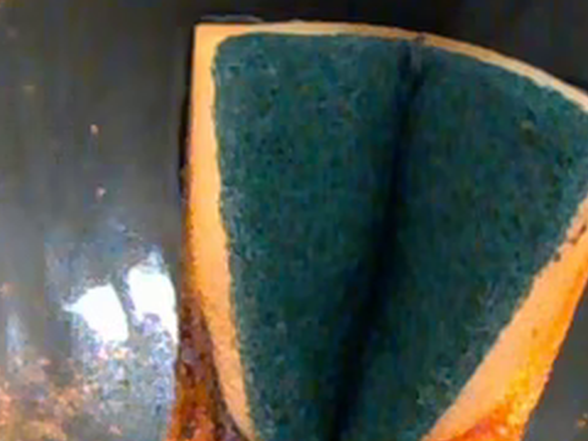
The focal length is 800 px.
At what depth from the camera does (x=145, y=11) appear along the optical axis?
0.359ft

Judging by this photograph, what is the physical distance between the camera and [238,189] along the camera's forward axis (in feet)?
0.28

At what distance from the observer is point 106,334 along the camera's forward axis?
0.411 ft

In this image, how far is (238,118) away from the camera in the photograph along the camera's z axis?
0.287 feet

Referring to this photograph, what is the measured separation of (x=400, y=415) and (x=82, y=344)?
6.1 centimetres

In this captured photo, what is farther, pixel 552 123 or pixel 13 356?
pixel 13 356

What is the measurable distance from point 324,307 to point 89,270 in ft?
0.16

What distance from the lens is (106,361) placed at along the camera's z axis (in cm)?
12.7

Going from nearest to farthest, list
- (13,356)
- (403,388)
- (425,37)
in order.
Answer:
(403,388) < (425,37) < (13,356)

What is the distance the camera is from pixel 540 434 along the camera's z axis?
0.12m

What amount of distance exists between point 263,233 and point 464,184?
0.02m

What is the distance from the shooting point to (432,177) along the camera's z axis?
88mm

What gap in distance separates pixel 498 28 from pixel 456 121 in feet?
0.09

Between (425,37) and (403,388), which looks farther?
(425,37)

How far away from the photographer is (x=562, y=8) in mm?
105

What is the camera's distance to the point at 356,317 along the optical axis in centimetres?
8.7

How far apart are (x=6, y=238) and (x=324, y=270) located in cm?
5.9

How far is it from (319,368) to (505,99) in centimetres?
3.6

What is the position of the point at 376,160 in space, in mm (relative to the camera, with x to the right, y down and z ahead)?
(9, -7, 88)

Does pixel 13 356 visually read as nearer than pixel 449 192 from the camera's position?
No

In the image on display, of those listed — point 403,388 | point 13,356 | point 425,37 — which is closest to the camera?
point 403,388

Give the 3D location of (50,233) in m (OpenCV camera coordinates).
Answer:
(-0.036, 0.002, 0.121)

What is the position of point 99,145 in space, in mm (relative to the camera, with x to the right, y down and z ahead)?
(-28, -11, 116)
